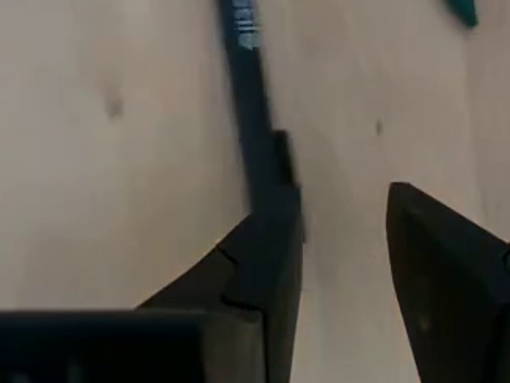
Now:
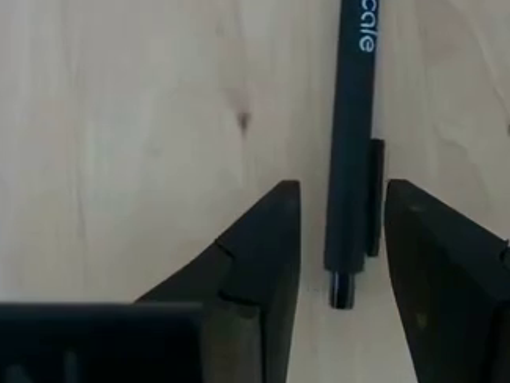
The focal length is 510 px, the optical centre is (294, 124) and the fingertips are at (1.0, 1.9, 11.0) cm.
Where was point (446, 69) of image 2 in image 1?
[322, 68]
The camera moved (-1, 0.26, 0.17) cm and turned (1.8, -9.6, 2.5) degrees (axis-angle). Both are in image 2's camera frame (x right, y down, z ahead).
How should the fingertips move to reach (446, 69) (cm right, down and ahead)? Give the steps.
In image 1: (322, 68)
Lens distortion: small
Without the rotation = (322, 68) rotated by (-1.8, 9.6, -2.5) degrees = (407, 80)
Disparity in x = 407 − 446 = -39 px
Pixels from centre = 407 − 294 = 113 px
Depth = (focal length × move right − pixels from centre × move ahead) ÷ disparity = (510 × (-1) − 113 × 0.17) ÷ (-39) = (-510 − 19.21) ÷ (-39) = -529.21 ÷ (-39) = 13.6 cm
Right of the camera = (x − centre x) × depth ÷ focal length = (446 − 294) × 13.6 ÷ 510 = 4.1 cm
Down from the camera = (y − centre y) × depth ÷ focal length = (69 − 124) × 13.6 ÷ 510 = -1.5 cm
From the fingertips = (right, down, depth) − fingertips = (4.1, -1.5, 13.6) − (1.0, 1.9, 11.0) = (3.1, -3.4, 2.6) cm
Between the fingers? no
